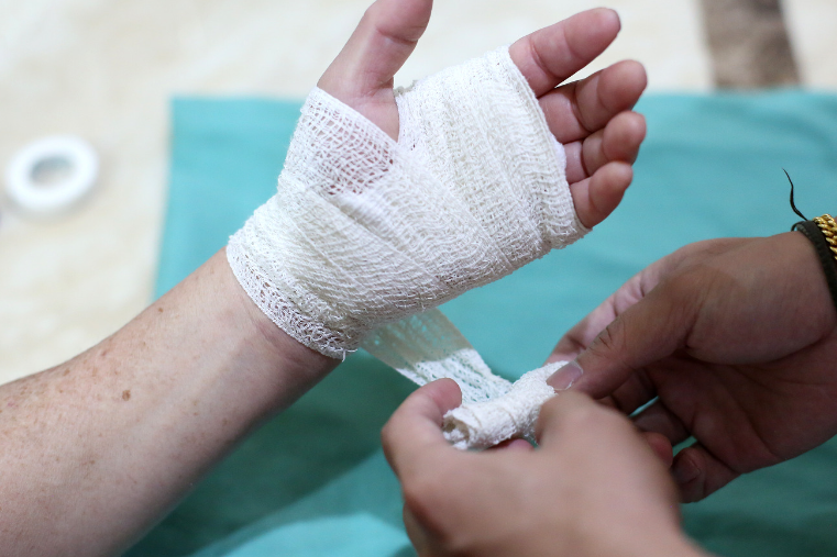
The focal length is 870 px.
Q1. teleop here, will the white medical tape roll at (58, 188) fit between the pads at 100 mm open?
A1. Yes

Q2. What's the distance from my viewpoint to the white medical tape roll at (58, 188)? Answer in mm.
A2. 433 mm

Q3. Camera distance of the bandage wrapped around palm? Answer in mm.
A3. 284 mm

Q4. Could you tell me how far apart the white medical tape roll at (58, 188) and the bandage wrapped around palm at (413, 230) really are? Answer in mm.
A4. 235 mm

